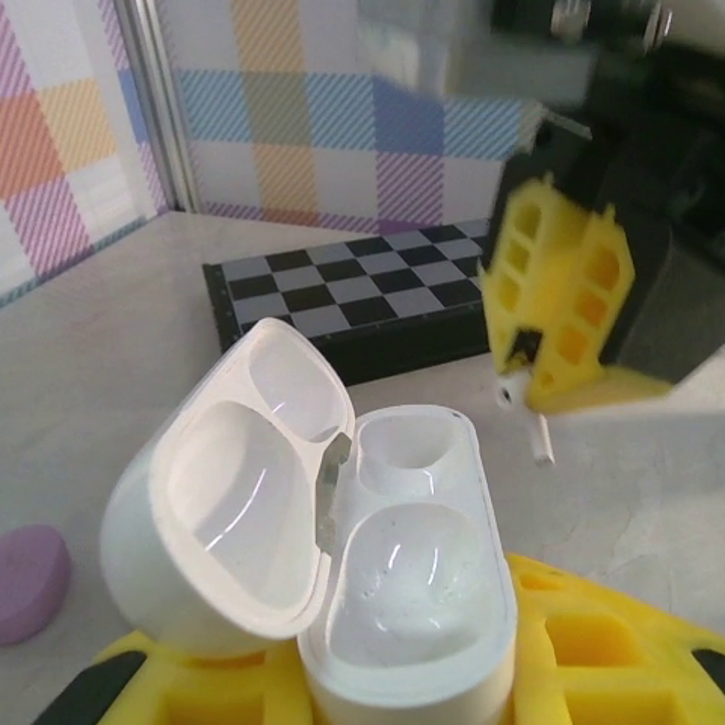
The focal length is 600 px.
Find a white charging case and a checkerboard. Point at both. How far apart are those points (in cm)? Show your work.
White charging case: pixel (245, 539), depth ≈ 5.8 cm
Checkerboard: pixel (388, 305), depth ≈ 48.5 cm
Offset in the image plane ≈ 6.5 cm
Depth offset = 48.5 - 5.8 = 42.7 cm
Total distance = √(offset in the image plane² + depth offset²) = √(6.5² + 42.7²) = 43.2 cm
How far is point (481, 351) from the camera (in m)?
0.499
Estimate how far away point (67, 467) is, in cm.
39.6
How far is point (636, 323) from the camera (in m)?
0.142
